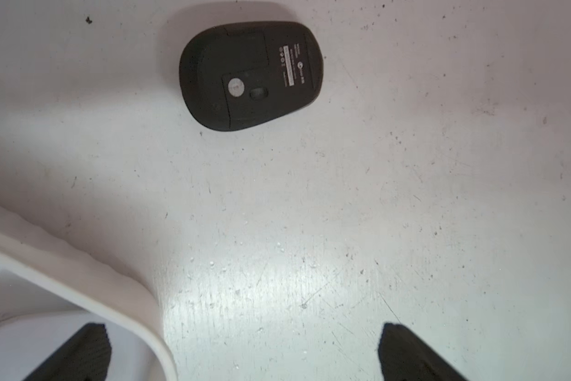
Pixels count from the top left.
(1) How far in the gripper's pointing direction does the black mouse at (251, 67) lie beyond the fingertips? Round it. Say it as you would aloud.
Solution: five inches
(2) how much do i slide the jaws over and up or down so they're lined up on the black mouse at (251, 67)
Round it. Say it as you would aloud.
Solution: right zero inches / up two inches
